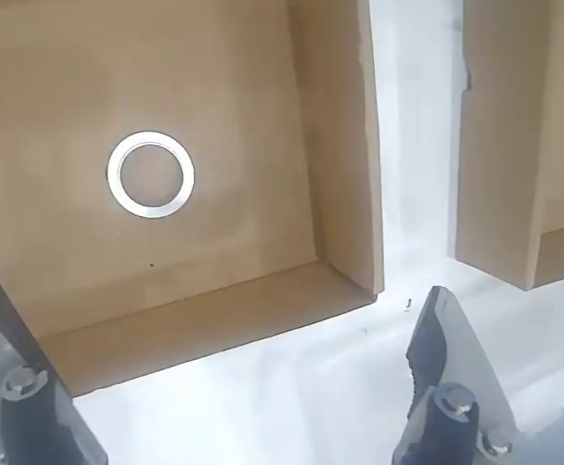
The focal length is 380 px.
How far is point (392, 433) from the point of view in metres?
0.37

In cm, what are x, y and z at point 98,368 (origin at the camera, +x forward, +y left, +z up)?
(20.3, 10.5, -7.7)

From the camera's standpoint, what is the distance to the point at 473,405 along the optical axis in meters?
0.08

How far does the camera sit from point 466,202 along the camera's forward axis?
31.1cm

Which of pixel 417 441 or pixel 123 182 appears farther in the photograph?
pixel 123 182

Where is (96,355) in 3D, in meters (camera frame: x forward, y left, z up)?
(0.213, 0.111, -0.073)

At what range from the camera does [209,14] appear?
0.746ft

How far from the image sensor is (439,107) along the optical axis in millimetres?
294

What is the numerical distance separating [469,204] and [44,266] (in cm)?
30.8

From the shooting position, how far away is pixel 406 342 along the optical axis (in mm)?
344

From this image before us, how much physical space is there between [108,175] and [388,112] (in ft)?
0.63

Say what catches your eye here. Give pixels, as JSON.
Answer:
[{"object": "ring", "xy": [151, 174]}]

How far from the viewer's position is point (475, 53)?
0.28 meters

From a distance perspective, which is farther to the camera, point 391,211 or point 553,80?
point 391,211

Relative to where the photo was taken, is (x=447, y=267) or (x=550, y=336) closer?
(x=447, y=267)

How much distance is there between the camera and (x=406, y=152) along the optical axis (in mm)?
295

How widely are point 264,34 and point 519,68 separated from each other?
155mm

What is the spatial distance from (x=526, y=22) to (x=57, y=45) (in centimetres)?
26.7
